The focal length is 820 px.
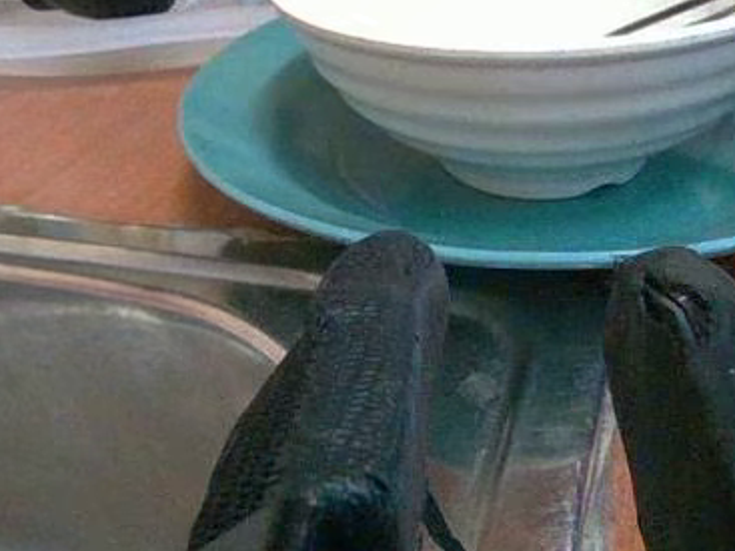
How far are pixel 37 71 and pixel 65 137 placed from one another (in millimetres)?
72

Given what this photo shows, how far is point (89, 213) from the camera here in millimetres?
281

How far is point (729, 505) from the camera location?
0.06 meters

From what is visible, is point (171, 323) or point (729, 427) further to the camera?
point (171, 323)

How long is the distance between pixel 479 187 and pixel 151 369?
108 mm

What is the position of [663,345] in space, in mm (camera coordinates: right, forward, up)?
(29, 78, -7)

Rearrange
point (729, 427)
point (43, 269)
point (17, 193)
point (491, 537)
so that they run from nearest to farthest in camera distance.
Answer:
point (729, 427) → point (491, 537) → point (43, 269) → point (17, 193)

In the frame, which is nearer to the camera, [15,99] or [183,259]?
[183,259]

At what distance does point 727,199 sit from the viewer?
0.21 m

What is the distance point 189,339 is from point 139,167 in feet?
0.33

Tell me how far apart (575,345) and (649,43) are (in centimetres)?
7.0

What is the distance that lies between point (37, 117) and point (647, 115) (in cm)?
27.7

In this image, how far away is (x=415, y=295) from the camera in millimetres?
85

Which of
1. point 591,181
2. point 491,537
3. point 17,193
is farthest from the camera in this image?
point 17,193

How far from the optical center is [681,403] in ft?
0.23

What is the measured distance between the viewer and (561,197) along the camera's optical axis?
0.22 metres

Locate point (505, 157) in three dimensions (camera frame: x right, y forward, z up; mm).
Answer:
(34, 195, 29)

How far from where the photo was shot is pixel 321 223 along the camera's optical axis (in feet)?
0.60

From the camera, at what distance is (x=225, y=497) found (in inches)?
2.58

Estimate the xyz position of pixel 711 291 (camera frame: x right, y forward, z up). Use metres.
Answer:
(0.035, 0.080, -0.002)

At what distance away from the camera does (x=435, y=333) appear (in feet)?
0.29

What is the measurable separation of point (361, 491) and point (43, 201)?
260mm

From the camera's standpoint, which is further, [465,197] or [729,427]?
[465,197]
